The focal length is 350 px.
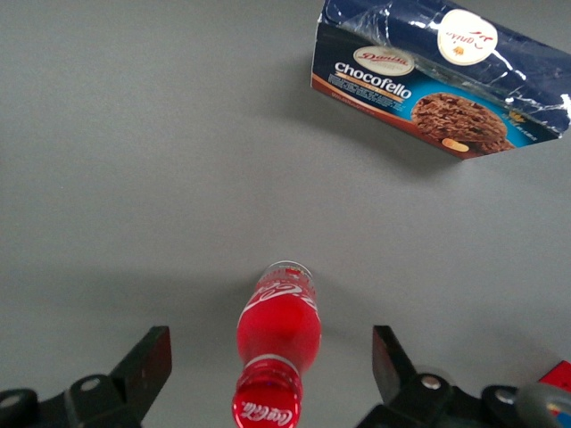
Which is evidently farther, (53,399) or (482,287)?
(482,287)

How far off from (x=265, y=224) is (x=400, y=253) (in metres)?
0.128

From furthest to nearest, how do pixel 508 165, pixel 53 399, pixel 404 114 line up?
pixel 508 165, pixel 404 114, pixel 53 399

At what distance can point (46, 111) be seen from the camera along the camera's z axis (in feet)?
1.055

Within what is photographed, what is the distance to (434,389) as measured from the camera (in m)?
0.091

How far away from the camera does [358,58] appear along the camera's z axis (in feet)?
0.741

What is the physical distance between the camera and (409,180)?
316 mm

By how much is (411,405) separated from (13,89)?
410mm

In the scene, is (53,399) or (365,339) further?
(365,339)

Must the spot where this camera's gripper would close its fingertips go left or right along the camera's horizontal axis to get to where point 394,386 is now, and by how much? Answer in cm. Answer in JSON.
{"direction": "right", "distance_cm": 4.2}

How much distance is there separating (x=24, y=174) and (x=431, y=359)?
0.426m

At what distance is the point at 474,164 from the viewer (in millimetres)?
314

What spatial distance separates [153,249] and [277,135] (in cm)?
15.9

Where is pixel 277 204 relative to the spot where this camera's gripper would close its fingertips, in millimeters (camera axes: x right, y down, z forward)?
(-2, -62, 165)

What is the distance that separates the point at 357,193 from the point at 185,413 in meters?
0.270

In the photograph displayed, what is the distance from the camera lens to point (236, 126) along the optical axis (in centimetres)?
31.7

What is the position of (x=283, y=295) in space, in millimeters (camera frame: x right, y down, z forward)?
(-4, 51, 218)

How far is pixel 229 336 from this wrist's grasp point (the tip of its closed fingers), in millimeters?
189

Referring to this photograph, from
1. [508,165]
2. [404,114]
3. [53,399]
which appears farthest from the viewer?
[508,165]

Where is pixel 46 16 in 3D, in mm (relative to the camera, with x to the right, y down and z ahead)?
(-226, -184, 317)

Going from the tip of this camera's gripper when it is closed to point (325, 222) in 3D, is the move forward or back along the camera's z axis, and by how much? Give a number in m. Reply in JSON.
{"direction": "forward", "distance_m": 0.164}

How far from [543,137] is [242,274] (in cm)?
25.3

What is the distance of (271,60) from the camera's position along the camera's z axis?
1.029 ft

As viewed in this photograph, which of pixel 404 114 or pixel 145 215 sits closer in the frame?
pixel 404 114

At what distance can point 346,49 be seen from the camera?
219mm

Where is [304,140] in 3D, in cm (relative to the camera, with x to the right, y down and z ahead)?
(1.4, -6.8, 31.6)

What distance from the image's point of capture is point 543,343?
1.049 feet
